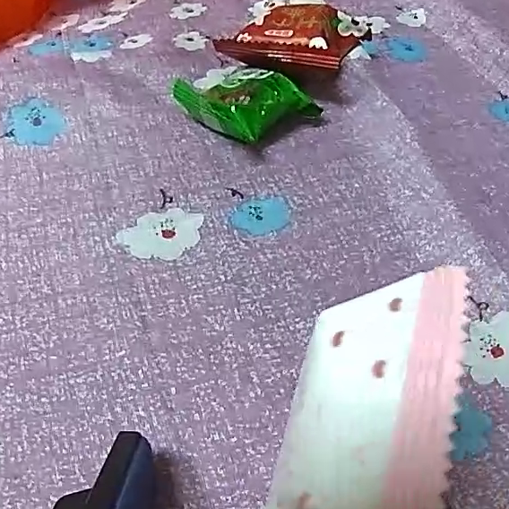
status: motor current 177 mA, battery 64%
Determine the physical width of the green packet near (246, 100). Roughly is fine.
About 48 mm, judging by the image.
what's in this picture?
a few small wrapped snack packets, one red, one green and one white and pink, on a purple cloth with blue and white flowers, with a dark gripper tip at the bottom edge.
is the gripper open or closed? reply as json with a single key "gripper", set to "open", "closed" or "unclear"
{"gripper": "unclear"}
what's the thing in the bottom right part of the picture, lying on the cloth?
a white and pink packet with a zigzag edge
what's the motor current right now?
177 mA
